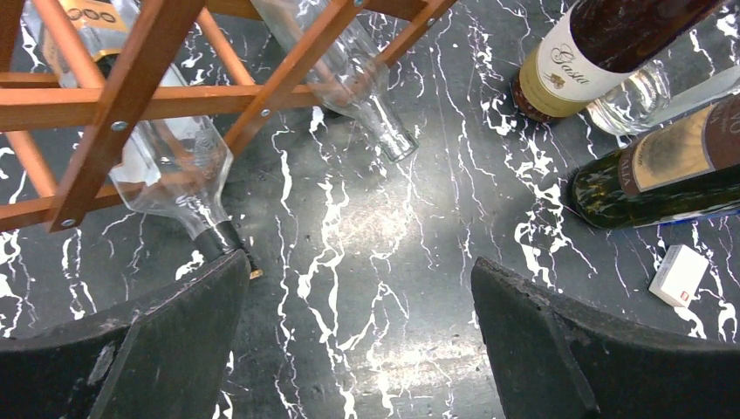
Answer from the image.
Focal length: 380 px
Prompt: If you push the small white block near (681, 270) toward the centre of the photo, on which side of it are you, left or right?
Response: Right.

Prompt: If the gripper must avoid moving toward the glossy brown wine bottle near (610, 34), should it shift left or right in the camera image?
Response: Left.

